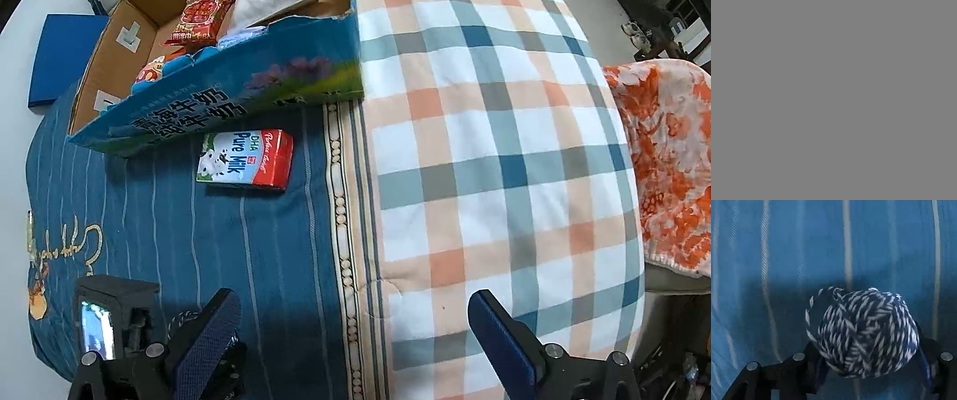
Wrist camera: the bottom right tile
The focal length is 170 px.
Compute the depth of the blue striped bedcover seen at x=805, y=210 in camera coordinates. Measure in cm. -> 12.1 cm
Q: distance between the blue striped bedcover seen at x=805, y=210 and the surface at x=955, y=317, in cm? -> 16.6 cm
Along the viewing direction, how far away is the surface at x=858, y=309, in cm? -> 8.3 cm
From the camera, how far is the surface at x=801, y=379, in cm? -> 7.5 cm
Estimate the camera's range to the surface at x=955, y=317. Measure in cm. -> 12.5 cm
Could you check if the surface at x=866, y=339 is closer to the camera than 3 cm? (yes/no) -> No
